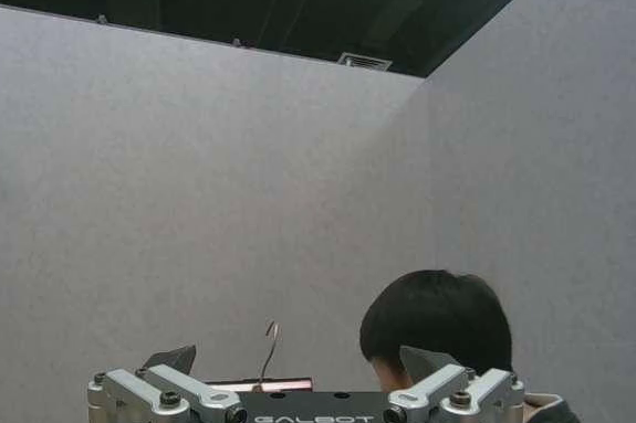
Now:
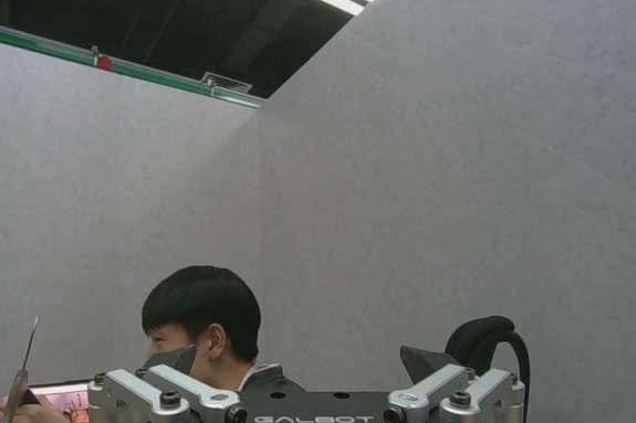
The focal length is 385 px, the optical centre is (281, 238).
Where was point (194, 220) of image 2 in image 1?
[360, 208]
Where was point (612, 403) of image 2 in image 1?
out of view
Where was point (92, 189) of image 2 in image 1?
[257, 178]
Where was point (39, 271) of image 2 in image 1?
[212, 263]
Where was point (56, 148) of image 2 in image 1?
[223, 137]
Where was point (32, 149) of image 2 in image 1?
[202, 140]
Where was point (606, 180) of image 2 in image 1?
out of view
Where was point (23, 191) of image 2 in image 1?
[195, 183]
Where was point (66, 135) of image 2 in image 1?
[232, 123]
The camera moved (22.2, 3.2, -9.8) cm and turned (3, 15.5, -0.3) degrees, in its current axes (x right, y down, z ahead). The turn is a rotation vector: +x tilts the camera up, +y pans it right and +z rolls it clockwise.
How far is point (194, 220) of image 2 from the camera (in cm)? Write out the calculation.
In image 1: (360, 208)
Lens distortion: small
With the camera's turn undone = (360, 208) rotated by (-3, -15.5, 0.3) degrees = (255, 229)
Shift in x = 255 − 194 = 61 px
Pixels from centre = 255 − 281 = -26 px
Depth = (focal length × move right − pixels from centre × move ahead) ÷ shift = (385 × 22.2 − (-26) × (-9.8)) ÷ 61 = (8547 − 254.8) ÷ 61 = 8292.2 ÷ 61 = 135.9 cm
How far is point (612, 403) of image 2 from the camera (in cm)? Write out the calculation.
In image 1: out of view, so can't triangulate
Depth ≈ 58.7 cm
